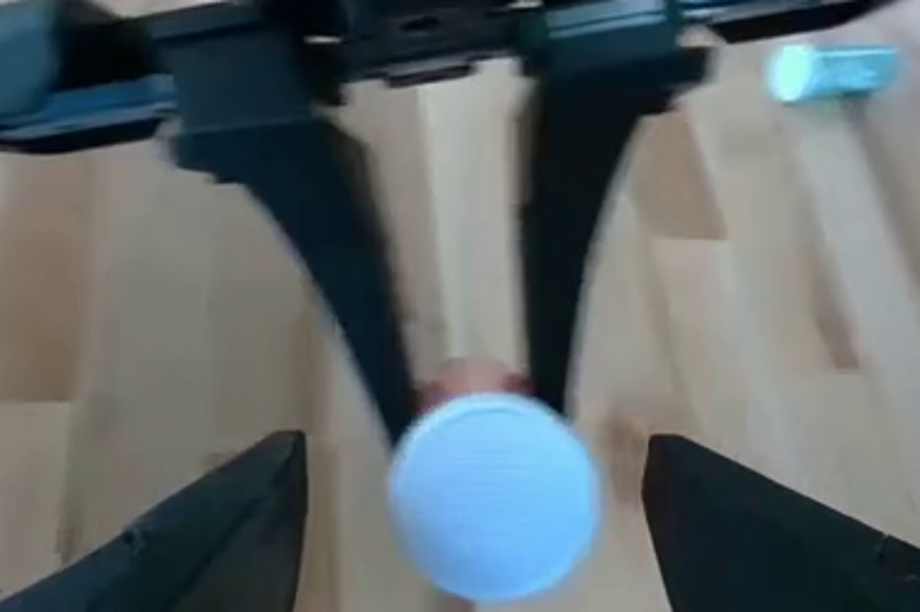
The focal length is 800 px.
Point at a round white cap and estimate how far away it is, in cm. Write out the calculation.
Pixel: (493, 461)
Endpoints: (390, 496), (598, 496)
Span in the image = 598 − 390 = 208 px
Physical span ≈ 2.9 cm
Distance from the camera = focal length × physical span ÷ span in the image = 800 × 2.9 ÷ 208 = 11.2 cm
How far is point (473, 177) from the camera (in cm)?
33.6
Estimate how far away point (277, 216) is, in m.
0.151
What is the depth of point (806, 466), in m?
0.301
